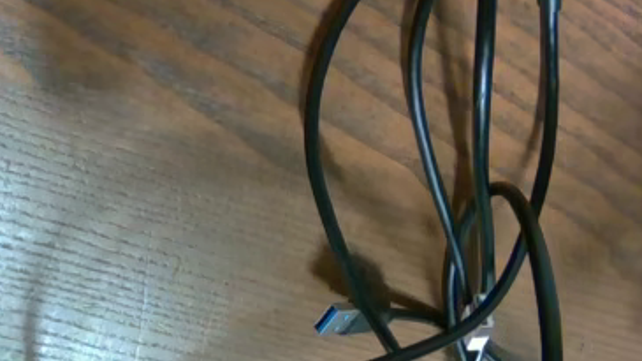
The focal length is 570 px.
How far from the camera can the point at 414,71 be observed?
0.661 feet

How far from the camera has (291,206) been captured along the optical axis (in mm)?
201

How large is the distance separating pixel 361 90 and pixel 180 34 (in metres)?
0.06

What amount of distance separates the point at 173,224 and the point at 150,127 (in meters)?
0.03

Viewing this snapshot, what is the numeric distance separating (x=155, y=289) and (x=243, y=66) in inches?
3.20

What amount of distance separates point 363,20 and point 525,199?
9.0cm

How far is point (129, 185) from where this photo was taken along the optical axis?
0.18m

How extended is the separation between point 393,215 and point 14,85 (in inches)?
5.39

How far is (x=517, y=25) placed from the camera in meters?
0.21

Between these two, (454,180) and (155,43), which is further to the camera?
(454,180)

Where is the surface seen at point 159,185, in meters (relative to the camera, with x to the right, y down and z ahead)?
(-0.053, 0.002, 0.181)

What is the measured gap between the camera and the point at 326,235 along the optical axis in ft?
0.69

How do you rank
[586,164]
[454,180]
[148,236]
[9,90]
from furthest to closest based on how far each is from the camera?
[586,164], [454,180], [148,236], [9,90]

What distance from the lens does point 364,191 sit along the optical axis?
0.691 feet

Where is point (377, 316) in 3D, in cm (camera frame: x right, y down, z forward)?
(2.1, 5.3, 22.6)

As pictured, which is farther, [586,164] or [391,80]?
[586,164]

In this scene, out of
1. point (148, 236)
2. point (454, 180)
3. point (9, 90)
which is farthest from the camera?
point (454, 180)

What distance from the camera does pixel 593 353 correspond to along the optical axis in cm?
28.4

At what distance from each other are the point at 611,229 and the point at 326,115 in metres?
0.14

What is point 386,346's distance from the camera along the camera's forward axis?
9.15 inches

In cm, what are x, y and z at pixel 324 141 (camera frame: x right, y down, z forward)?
(0.0, -1.3, 19.9)

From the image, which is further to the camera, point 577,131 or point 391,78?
point 577,131

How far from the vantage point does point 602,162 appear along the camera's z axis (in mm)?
249
